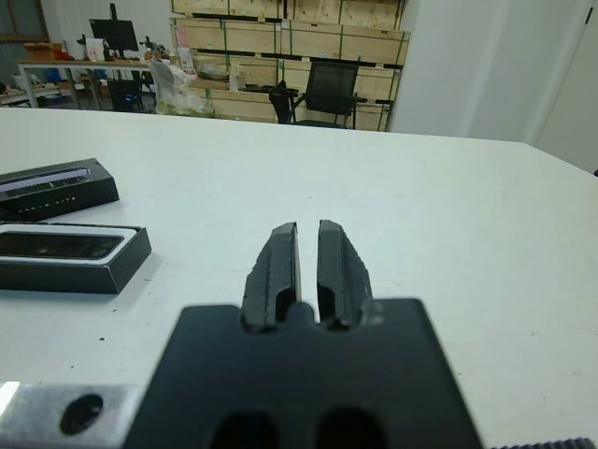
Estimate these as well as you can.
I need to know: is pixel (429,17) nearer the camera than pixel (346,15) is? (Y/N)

Y.

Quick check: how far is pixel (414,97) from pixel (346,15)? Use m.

0.96

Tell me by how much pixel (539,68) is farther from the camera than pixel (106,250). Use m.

1.97

